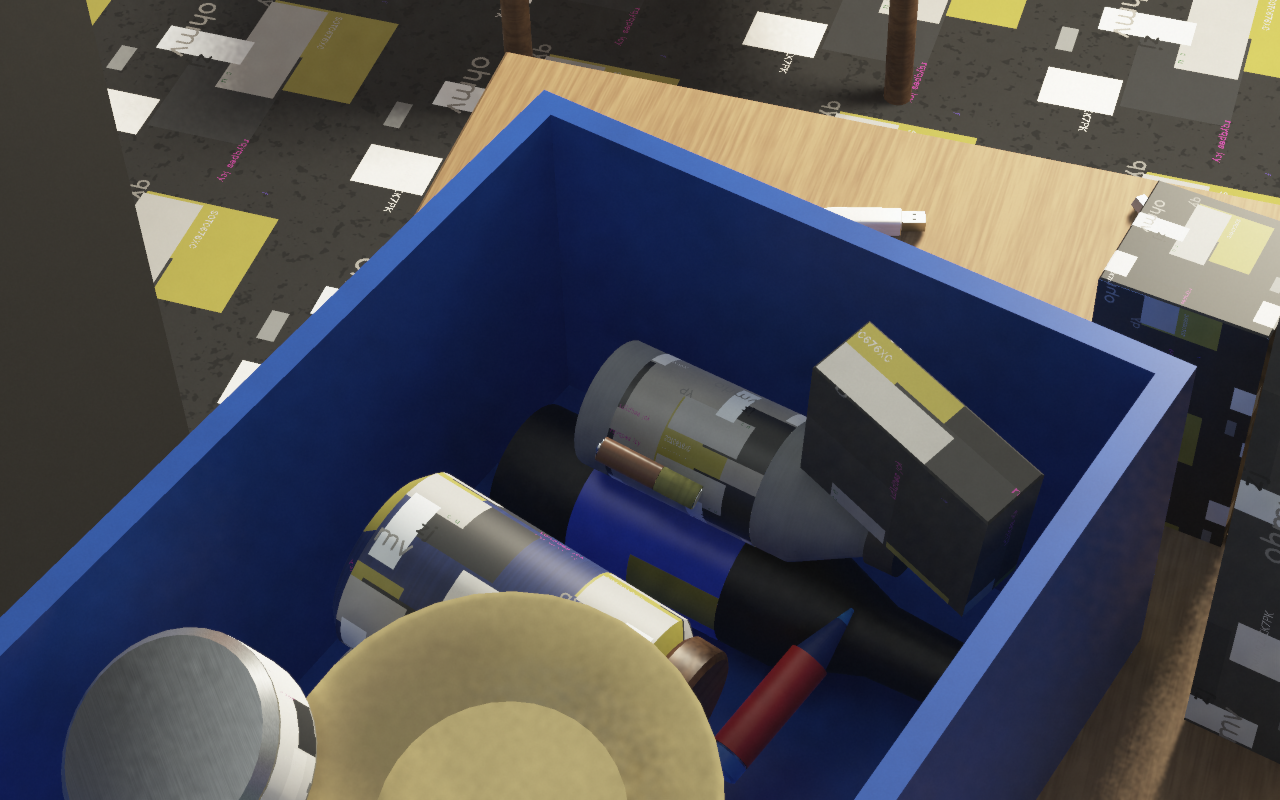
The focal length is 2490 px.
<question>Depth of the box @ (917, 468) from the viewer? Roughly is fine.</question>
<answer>The depth is 35 in.</answer>
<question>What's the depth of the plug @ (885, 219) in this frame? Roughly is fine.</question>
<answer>48 in from the camera.</answer>
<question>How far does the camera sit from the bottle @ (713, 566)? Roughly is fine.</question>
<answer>Estimated at 40 in.</answer>
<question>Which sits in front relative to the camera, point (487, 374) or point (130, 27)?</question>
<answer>That would be point (487, 374).</answer>
